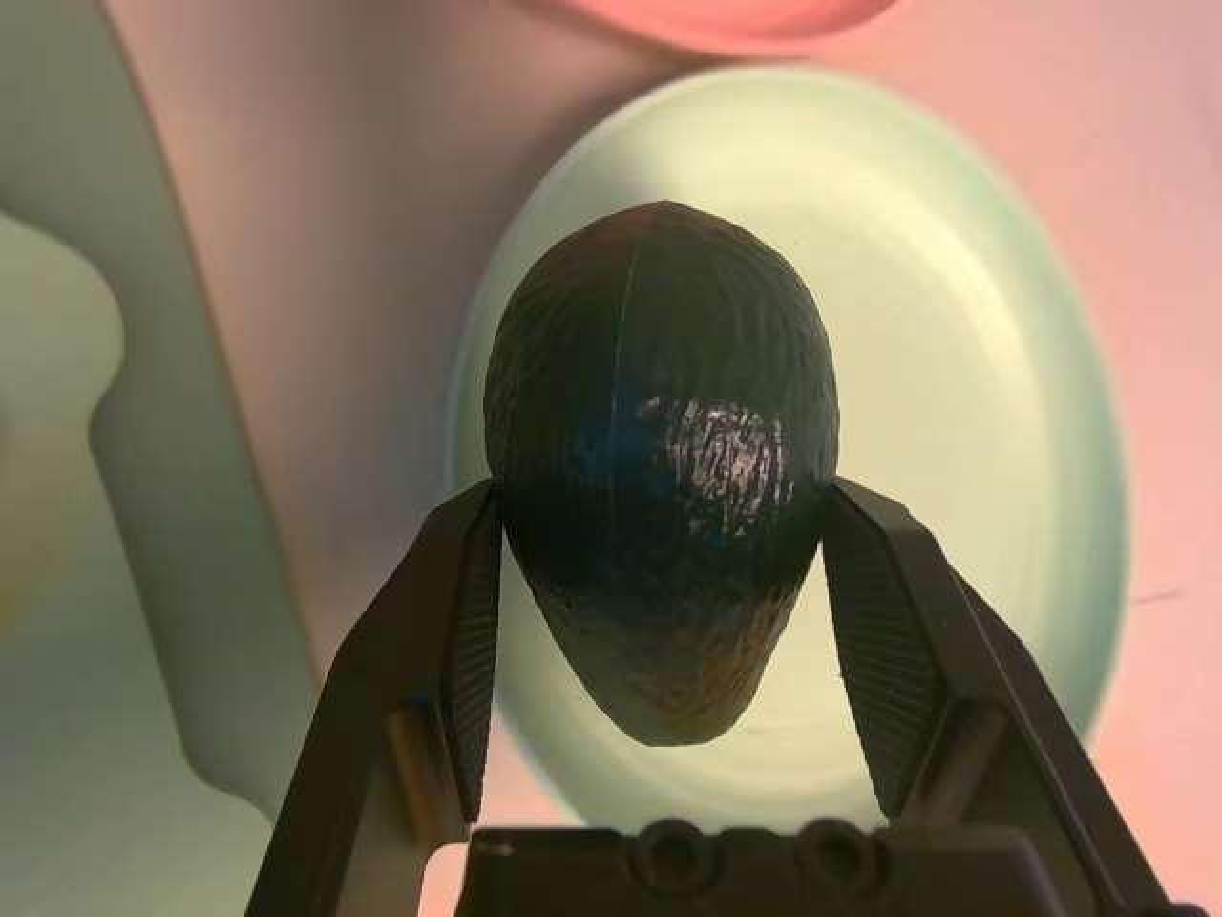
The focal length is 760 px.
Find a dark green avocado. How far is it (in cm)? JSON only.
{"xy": [665, 469], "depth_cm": 9.7}
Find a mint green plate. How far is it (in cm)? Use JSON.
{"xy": [955, 384], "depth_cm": 21.3}
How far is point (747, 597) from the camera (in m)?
0.11
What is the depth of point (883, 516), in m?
0.11
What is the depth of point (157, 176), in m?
0.14
